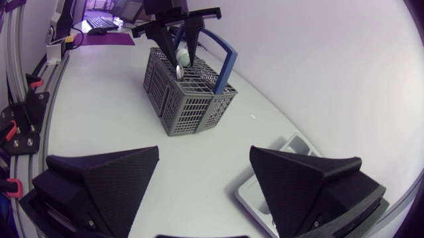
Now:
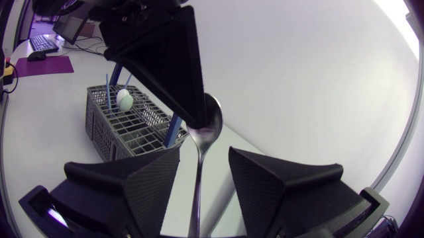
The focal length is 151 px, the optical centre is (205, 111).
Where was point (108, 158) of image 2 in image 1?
[160, 103]
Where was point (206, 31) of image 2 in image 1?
[260, 17]
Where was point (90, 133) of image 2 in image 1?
[147, 87]
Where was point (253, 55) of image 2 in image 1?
[304, 42]
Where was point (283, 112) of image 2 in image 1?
[331, 101]
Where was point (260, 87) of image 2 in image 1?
[311, 73]
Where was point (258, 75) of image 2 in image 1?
[308, 61]
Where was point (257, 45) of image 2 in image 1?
[308, 32]
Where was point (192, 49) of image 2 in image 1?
moved
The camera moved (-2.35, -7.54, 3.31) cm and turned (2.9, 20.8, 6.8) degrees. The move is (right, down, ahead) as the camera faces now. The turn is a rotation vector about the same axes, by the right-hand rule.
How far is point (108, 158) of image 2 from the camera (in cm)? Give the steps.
Same point in image 1: (160, 103)
Lens distortion: too large to triangulate
Depth by eye ≈ 24.2 cm
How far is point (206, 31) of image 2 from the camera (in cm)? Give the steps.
Same point in image 1: (260, 17)
Lens distortion: too large to triangulate
Depth by eye ≈ 75.9 cm
